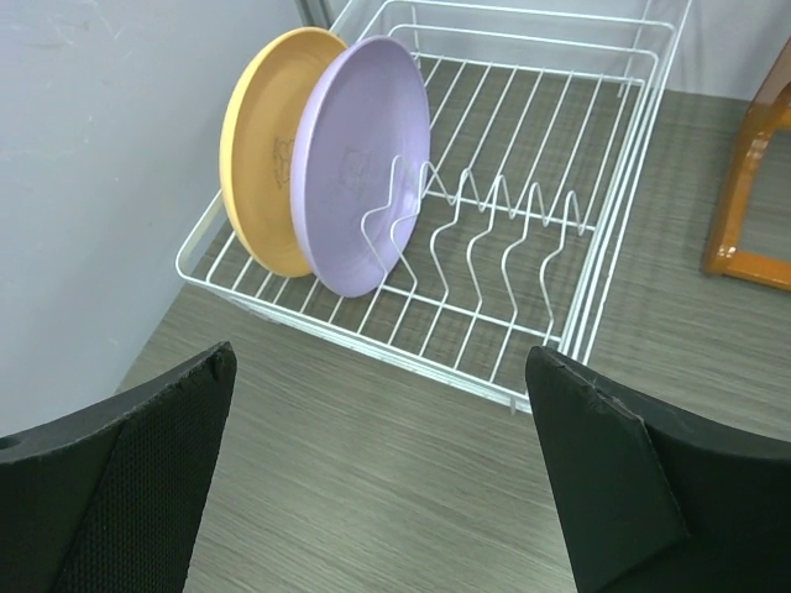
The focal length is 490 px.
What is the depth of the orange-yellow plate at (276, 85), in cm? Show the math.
Actual size ≈ 16.5 cm
Edges: (256, 260), (293, 30)
Size in the image = √((293 − 256)² + (260 − 30)²) = 233 px
Depth = focal length × actual size ÷ size in the image = 490 × 16.5 ÷ 233 = 34.7 cm
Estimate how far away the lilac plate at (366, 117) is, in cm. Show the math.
Actual size ≈ 18.4 cm
Edges: (333, 290), (384, 37)
Size in the image = √((384 − 333)² + (290 − 37)²) = 258 px
Depth = focal length × actual size ÷ size in the image = 490 × 18.4 ÷ 258 = 34.9 cm
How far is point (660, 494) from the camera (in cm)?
7.9
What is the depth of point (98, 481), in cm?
7.8
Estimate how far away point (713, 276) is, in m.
0.402
